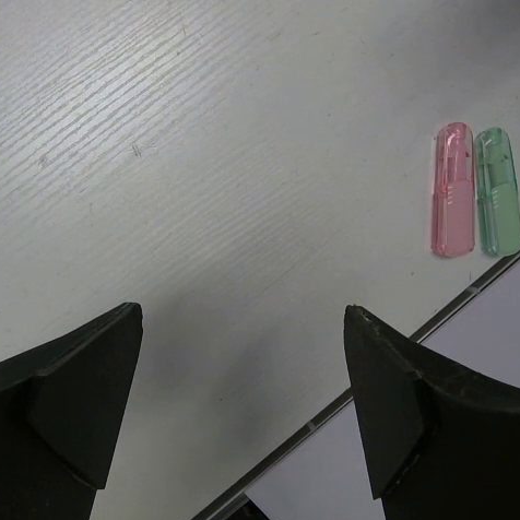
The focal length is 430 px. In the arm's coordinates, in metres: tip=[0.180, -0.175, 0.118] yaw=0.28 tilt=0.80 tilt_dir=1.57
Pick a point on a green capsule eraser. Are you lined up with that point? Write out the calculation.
Green capsule eraser: at (496, 177)
Spot straight below the gripper: (200, 272)
Gap right in the image: about 0.193 m
Gap up in the image: about 0.057 m
Image right, in the arm's axes = (cos(yaw), sin(yaw)) = (cos(0.28), sin(0.28)) = (0.961, 0.276)
Image up, in the arm's axes = (-sin(yaw), cos(yaw)) = (-0.276, 0.961)
Move = gap right * image right + gap up * image up = 0.193 * (0.961, 0.276) + 0.057 * (-0.276, 0.961) = (0.170, 0.108) m
Target = tip + move = (0.180, -0.175) + (0.170, 0.108) = (0.350, -0.067) m
Length of the move = sqrt(0.170^2 + 0.108^2) = 0.201 m
Lined up (within 0.02 m)? 0.201 >= 0.02, so no
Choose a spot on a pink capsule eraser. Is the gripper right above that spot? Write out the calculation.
Pink capsule eraser: at (455, 180)
Spot straight below the gripper: (200, 272)
Gap right in the image: about 0.161 m
Gap up in the image: about 0.055 m
Image right, in the arm's axes = (cos(yaw), sin(yaw)) = (cos(0.28), sin(0.28)) = (0.961, 0.276)
Image up, in the arm's axes = (-sin(yaw), cos(yaw)) = (-0.276, 0.961)
Move = gap right * image right + gap up * image up = 0.161 * (0.961, 0.276) + 0.055 * (-0.276, 0.961) = (0.140, 0.097) m
Target = tip + move = (0.180, -0.175) + (0.140, 0.097) = (0.320, -0.078) m
Length of the move = sqrt(0.140^2 + 0.097^2) = 0.170 m
Lined up (within 0.02 m)? 0.170 >= 0.02, so no
